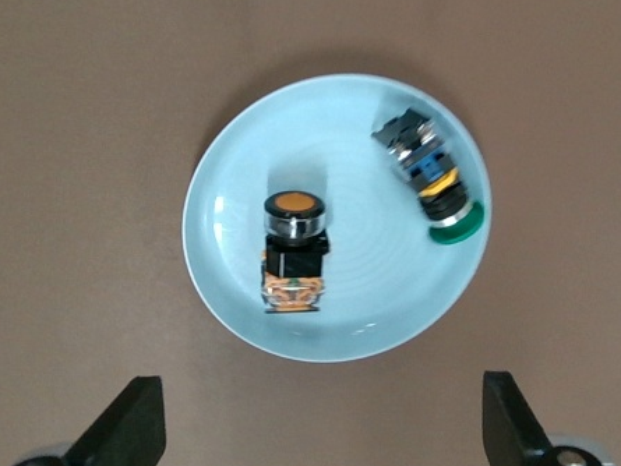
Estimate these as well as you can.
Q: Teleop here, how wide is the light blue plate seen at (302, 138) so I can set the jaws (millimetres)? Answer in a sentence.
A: It measures about 187mm.
